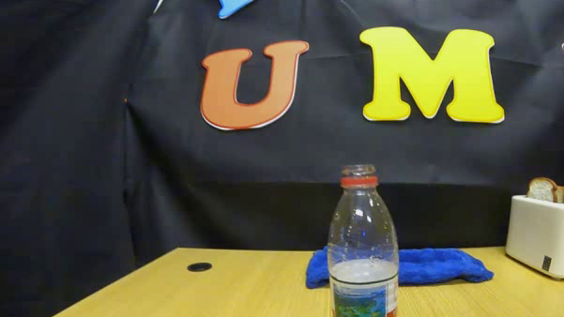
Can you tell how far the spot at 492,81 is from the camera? About 60 centimeters
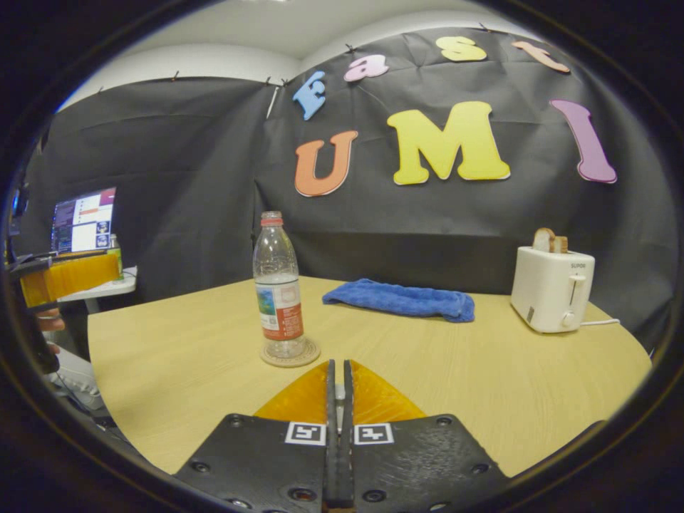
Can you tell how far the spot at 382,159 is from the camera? About 68 centimeters
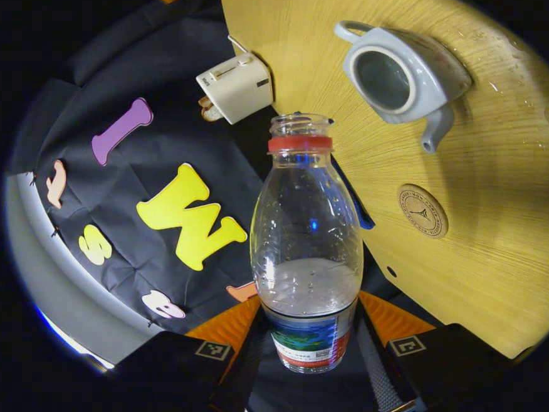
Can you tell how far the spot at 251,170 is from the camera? About 67 centimeters
